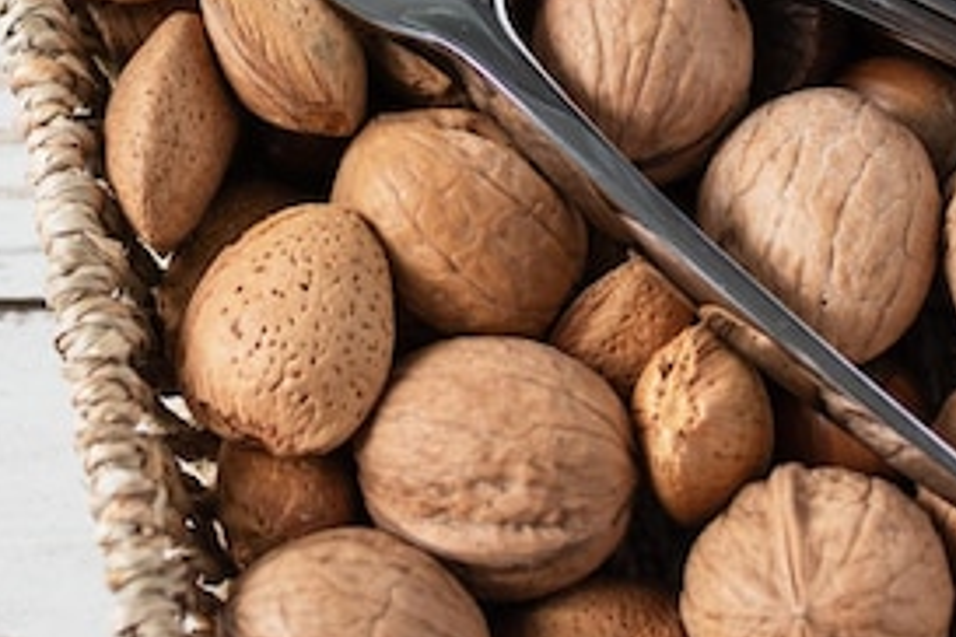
Work out how far the nutcracker jaws at (x=527, y=89) is from the camera's viewpoint. Measure in cm. Depth: 50.3 centimeters.
Is the almond at (x=169, y=131) more distant from the camera than 20 centimeters? (yes/no) yes
Give me the direct distance from the spot at (x=950, y=127) to the almond at (x=169, y=131). Measure in cm. The distance is about 11.6 centimeters.
From where this photo was taken, how far away is the walnut shell at (x=502, y=463) (cm)? That's 48.7 centimeters.
